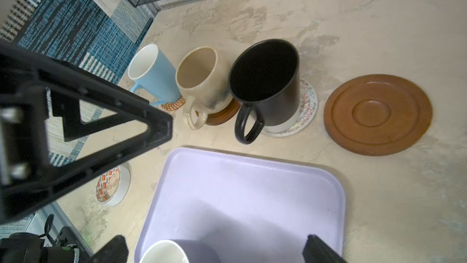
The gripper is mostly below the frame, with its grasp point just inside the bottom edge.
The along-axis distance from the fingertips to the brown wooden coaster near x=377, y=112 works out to 17.6 cm.
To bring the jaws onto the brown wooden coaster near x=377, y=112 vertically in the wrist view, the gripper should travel 1.1 cm up.
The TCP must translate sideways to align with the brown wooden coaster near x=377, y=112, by 21.3 cm right.
